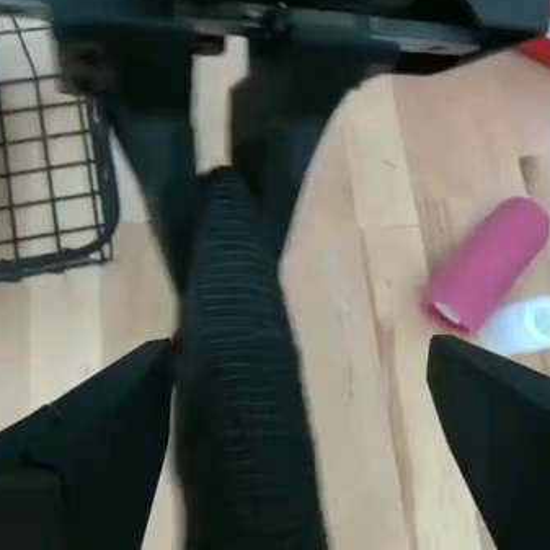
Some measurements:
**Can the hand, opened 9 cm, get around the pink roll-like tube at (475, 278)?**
Yes

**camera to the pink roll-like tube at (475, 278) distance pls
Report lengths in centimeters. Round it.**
Approximately 35 cm

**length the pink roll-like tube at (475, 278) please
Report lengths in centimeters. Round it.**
Approximately 11 cm

